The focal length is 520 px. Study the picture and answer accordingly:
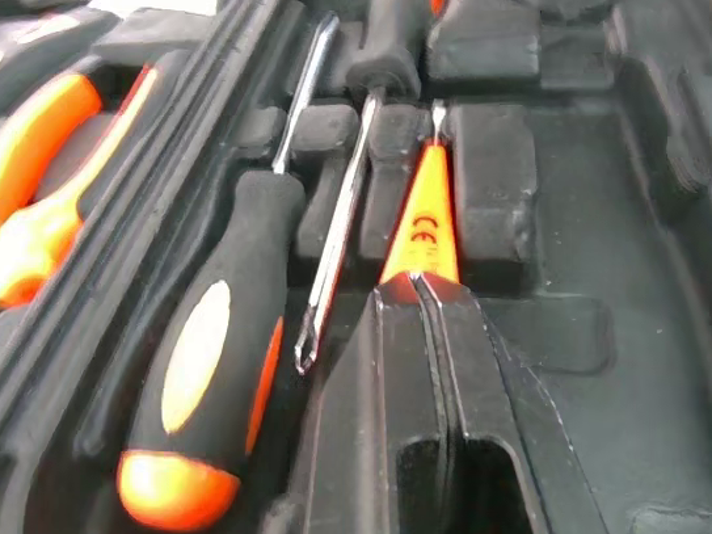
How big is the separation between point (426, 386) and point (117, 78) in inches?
6.34

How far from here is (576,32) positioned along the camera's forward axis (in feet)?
0.542

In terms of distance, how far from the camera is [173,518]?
3.27 inches

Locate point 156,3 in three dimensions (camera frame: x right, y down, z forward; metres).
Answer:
(-0.079, -0.105, 0.206)

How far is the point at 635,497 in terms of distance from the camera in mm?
86

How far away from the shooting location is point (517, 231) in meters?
0.112

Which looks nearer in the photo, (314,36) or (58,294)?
(58,294)

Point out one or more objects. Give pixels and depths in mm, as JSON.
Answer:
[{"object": "thin orange tester screwdriver", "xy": [422, 218], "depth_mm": 122}]

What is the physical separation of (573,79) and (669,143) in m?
0.044

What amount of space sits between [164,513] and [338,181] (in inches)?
3.20

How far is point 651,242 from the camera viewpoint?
119 millimetres

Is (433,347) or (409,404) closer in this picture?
(409,404)

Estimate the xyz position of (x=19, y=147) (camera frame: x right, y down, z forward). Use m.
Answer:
(-0.094, -0.033, 0.146)

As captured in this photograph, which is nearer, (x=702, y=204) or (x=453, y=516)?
(x=453, y=516)

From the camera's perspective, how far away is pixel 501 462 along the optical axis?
0.065 metres

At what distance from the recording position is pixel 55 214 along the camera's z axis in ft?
0.408

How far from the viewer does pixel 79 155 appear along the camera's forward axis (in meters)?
0.149

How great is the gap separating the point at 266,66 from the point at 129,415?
0.373ft
